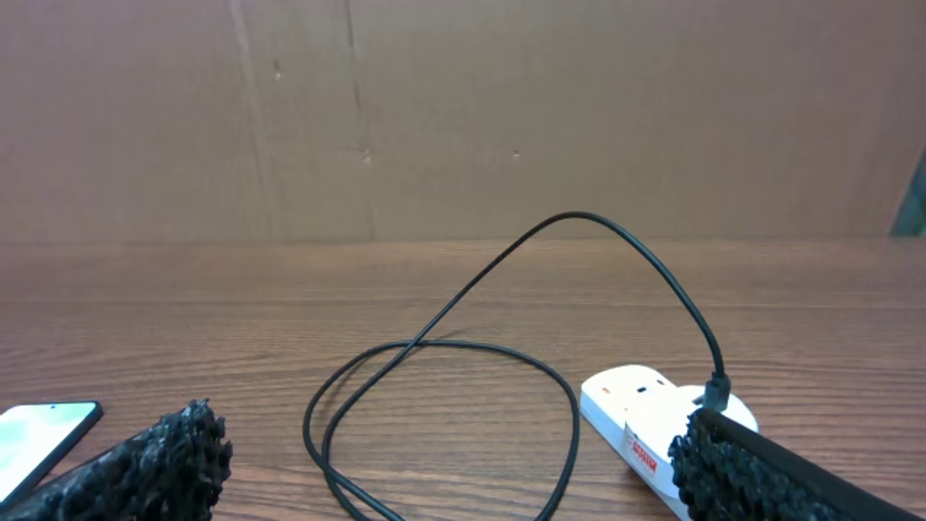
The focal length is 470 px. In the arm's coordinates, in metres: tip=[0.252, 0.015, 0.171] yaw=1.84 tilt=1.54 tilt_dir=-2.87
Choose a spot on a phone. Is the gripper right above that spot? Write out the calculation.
Phone: at (44, 427)
Where the gripper would land: below the image
Error right in the image ≈ -0.316 m
Error up in the image ≈ 0.177 m
Image right, in the arm's axes = (cos(yaw), sin(yaw)) = (cos(1.84), sin(1.84)) = (-0.266, 0.964)
Image up, in the arm's axes = (-sin(yaw), cos(yaw)) = (-0.964, -0.266)
Move = error right · image right + error up · image up = -0.316 · (-0.266, 0.964) + 0.177 · (-0.964, -0.266) = (-0.087, -0.352) m
Target = tip + move = (0.252, 0.015) + (-0.087, -0.352) = (0.165, -0.337) m
Length of the move = √((-0.087)² + (-0.352)²) = 0.363 m
Lined up (within 0.02 m)? 0.363 ≥ 0.02, so no
